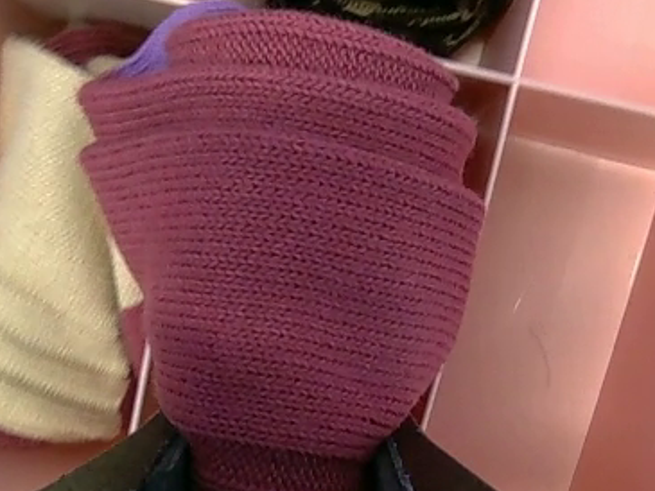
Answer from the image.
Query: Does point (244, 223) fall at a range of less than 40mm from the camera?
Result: No.
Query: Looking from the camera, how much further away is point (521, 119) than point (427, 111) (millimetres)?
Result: Approximately 69mm.
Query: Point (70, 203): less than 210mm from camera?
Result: Yes.
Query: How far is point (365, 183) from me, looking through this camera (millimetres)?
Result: Approximately 102mm.
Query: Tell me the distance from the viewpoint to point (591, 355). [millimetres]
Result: Approximately 206mm.
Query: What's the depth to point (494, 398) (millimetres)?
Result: Approximately 209mm.
